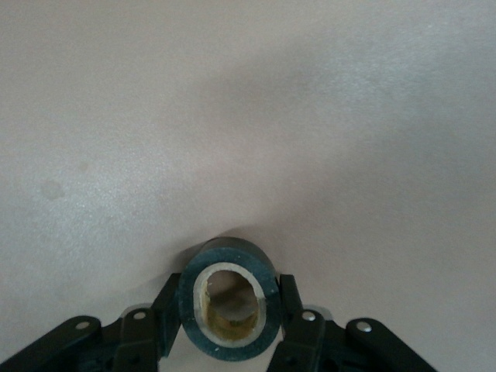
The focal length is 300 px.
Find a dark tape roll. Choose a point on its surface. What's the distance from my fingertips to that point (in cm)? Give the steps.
Where the fingertips would meet: pixel (231, 302), depth: about 16.4 cm
Dark tape roll: pixel (228, 340), depth: about 13.7 cm
Forward = object depth - fingertip depth = 13.7 - 16.4 = -2.7 cm
Right of the fingertips: about 0.0 cm
Down from the fingertips: about 0.7 cm
Total distance = sqrt(forward^2 + right^2 + down^2) = sqrt((-2.7)^2 + 0.0^2 + 0.7^2) = 2.8 cm
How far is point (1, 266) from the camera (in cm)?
15.5
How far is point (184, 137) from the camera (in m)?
0.149
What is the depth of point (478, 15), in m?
0.147
